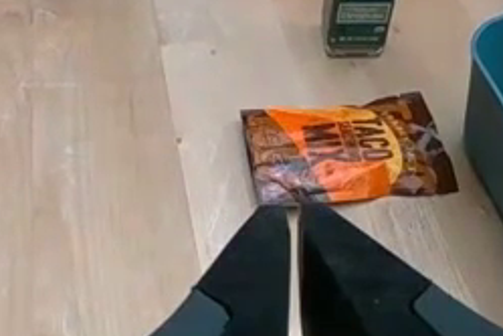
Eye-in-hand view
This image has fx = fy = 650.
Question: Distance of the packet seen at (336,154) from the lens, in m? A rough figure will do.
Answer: 0.40 m

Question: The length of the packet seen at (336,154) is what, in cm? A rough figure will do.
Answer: 12 cm

